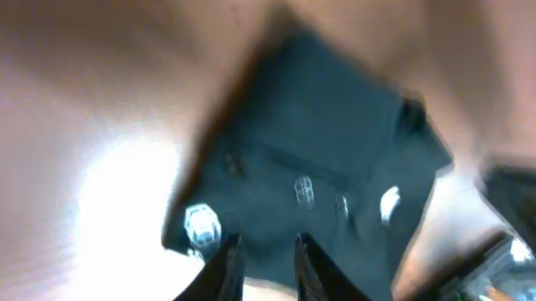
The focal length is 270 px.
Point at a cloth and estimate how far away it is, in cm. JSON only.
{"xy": [324, 142], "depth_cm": 21.0}
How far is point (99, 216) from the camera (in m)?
0.166
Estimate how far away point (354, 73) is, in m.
0.208
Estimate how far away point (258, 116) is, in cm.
18.8
